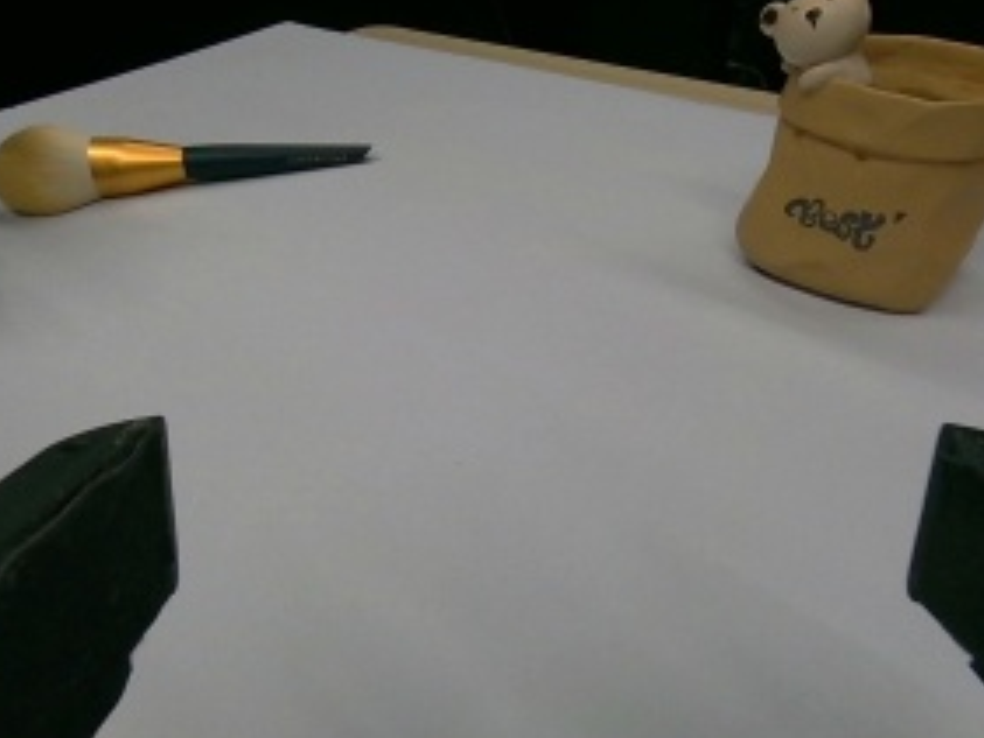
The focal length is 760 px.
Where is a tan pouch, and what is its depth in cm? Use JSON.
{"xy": [894, 162], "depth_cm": 24.2}
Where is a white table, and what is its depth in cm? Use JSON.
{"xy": [460, 424], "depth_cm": 24.4}
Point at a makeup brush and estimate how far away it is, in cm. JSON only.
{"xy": [145, 162], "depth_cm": 39.5}
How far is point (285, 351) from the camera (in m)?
0.284
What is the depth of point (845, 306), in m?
0.278
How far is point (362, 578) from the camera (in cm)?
20.0
